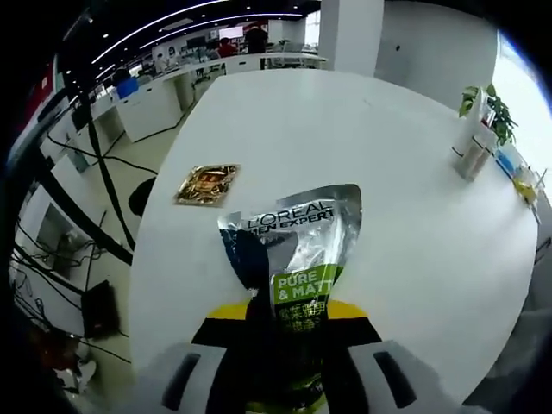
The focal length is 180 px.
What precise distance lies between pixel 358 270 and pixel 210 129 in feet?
1.007

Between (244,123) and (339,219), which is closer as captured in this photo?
(339,219)

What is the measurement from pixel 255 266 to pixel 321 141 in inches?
8.09

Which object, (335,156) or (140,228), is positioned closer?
(140,228)

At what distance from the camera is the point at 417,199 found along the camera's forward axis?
181mm

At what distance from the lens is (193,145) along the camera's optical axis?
24.5 centimetres

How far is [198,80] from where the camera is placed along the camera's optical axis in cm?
320.9

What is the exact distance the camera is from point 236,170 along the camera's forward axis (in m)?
0.204

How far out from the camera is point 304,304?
9.5cm

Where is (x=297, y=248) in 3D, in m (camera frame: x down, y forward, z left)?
(0.019, 0.112, -0.008)

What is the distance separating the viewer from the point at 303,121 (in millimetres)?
281

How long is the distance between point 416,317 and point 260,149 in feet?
0.841

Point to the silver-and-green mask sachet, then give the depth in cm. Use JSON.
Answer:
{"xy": [293, 250], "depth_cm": 11.1}

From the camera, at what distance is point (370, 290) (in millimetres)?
126

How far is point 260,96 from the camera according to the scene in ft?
1.231

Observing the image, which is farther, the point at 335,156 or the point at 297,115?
the point at 297,115

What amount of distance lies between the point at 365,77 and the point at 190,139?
1.005m

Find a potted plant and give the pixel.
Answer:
(501, 116)

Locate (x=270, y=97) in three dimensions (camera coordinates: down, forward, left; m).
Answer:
(-0.287, 0.363, 0.034)

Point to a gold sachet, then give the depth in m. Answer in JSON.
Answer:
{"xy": [205, 184], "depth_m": 0.192}
